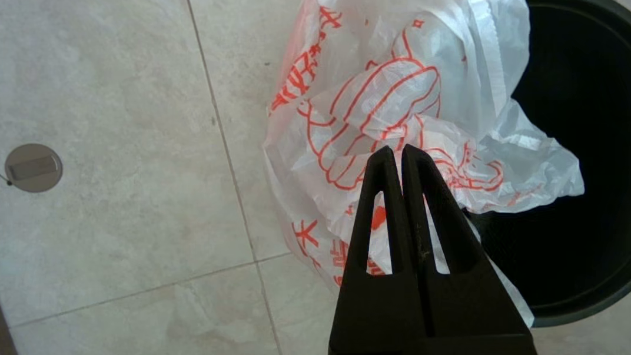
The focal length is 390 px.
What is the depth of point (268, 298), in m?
0.53
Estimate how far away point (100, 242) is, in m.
0.49
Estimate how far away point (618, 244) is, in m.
0.31
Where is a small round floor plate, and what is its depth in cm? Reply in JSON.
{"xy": [33, 162], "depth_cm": 47.7}
